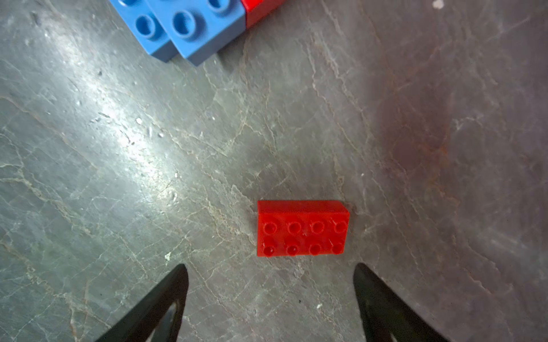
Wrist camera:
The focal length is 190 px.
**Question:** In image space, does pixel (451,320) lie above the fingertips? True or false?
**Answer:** False

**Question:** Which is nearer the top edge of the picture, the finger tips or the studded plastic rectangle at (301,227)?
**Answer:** The studded plastic rectangle at (301,227)

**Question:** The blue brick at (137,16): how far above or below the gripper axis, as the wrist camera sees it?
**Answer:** 106 mm up

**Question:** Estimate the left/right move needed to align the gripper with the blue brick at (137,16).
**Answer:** 61 mm left

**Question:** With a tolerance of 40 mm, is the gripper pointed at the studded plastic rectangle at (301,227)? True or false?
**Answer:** True

